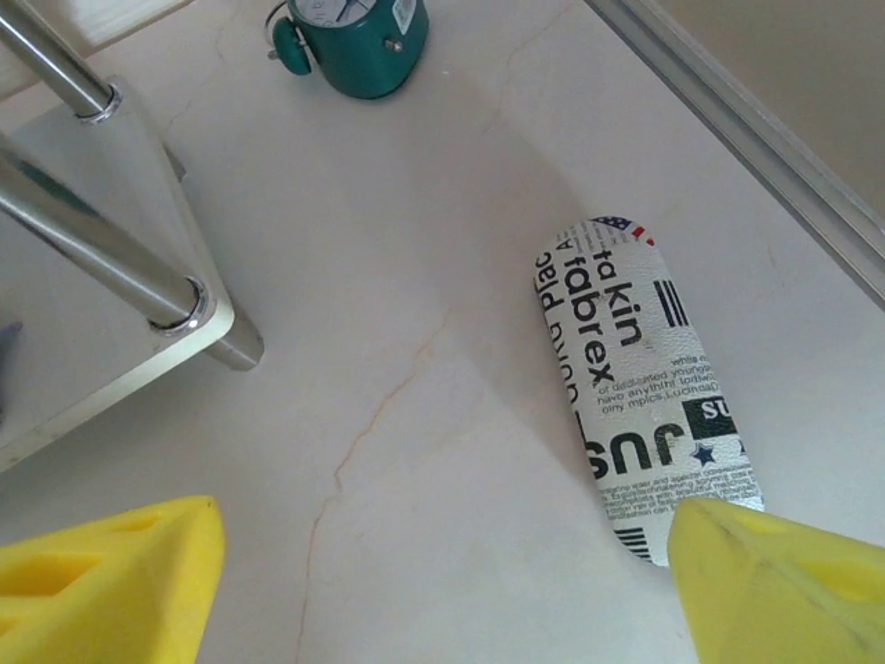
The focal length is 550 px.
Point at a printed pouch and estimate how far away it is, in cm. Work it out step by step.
Location: (643, 415)
Edge pixels: (573, 414), (708, 360)
Size in the image = sqrt((708 - 573)**2 + (414 - 360)**2) = 145 px
Actual size ~ 6.0 cm
Depth = focal length * actual size / size in the image = 550 * 6.0 / 145 = 22.8 cm
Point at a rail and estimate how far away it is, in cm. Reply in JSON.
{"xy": [747, 139], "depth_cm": 30.8}
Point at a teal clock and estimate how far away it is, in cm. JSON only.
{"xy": [353, 42], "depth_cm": 32.6}
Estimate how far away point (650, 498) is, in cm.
21.5
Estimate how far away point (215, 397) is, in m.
0.305
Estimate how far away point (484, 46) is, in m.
0.365
